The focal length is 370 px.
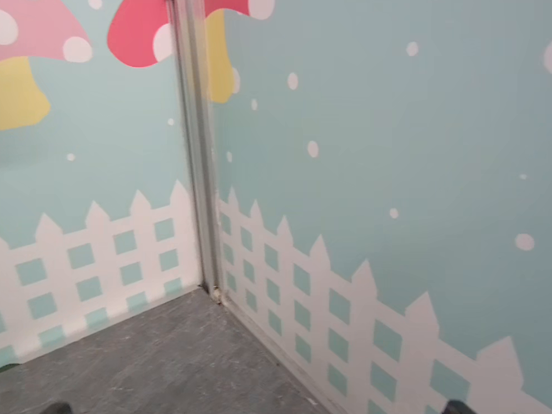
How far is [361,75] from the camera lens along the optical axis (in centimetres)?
30.1

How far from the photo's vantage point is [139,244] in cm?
55.8

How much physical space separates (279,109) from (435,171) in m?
0.176

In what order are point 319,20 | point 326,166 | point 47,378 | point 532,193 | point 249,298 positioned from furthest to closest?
point 249,298 > point 47,378 > point 326,166 > point 319,20 > point 532,193

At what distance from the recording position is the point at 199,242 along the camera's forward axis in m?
0.605

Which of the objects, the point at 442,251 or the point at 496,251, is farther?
the point at 442,251

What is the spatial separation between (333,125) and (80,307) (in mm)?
432

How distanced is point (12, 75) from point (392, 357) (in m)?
0.493

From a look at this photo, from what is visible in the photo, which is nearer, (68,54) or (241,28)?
(241,28)

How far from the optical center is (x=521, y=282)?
248mm

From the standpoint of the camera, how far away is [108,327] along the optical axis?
512mm

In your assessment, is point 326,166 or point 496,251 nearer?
point 496,251

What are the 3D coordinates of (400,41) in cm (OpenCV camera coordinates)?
(8.6, -10.8, 26.9)

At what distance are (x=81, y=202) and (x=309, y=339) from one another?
344 millimetres

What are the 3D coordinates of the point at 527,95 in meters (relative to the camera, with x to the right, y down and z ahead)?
(0.141, -0.058, 0.219)

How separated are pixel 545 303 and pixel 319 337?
24.2 cm

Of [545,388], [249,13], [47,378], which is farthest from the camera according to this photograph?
[47,378]

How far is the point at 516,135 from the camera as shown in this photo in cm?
22.9

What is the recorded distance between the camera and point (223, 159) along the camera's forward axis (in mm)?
506

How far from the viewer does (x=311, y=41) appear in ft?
1.090

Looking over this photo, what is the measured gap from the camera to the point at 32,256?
1.537ft

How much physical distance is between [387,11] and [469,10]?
0.189ft

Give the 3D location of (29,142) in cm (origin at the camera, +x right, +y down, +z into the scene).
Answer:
(-29.8, -7.2, 43.9)
